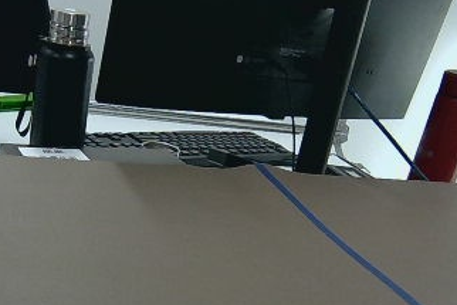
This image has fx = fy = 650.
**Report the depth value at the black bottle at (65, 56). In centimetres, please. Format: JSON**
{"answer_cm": 78}

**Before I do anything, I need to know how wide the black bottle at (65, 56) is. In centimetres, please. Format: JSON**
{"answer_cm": 7}

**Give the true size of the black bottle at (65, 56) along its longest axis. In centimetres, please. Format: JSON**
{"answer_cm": 16}

